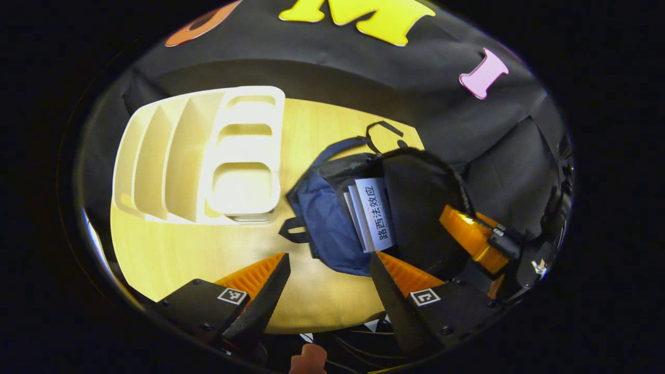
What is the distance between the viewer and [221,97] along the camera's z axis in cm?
18.3

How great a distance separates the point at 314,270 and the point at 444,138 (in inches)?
24.45

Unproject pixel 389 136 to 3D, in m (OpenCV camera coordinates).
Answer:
(0.193, -0.203, 0.503)

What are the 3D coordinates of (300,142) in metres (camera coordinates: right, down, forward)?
(-0.080, -0.135, 0.392)

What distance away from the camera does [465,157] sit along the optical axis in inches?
18.26

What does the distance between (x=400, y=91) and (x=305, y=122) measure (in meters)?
0.320

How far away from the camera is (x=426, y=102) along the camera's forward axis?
1.381ft

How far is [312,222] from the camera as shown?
307 mm

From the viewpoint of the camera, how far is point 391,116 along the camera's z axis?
1.744 ft

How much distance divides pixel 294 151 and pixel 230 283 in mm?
348

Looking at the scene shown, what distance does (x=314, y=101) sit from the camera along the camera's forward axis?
1.515 feet

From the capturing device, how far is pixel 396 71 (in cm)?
33.0

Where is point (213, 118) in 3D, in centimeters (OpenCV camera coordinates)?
(-22.7, -15.5, 22.5)

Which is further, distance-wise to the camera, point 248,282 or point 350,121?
point 350,121

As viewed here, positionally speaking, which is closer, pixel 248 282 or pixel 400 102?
pixel 248 282

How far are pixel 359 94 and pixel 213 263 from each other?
2.095 feet

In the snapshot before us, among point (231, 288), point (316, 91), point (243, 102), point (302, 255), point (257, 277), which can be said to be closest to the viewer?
point (231, 288)

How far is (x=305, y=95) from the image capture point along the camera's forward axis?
17.06 inches

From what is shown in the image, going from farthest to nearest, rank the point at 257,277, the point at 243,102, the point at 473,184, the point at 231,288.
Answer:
the point at 473,184
the point at 243,102
the point at 257,277
the point at 231,288

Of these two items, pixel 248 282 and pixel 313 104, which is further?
pixel 313 104

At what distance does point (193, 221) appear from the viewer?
9.68 inches

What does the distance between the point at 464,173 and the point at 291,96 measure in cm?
73.2

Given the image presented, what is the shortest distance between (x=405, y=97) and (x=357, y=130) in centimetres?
22.0
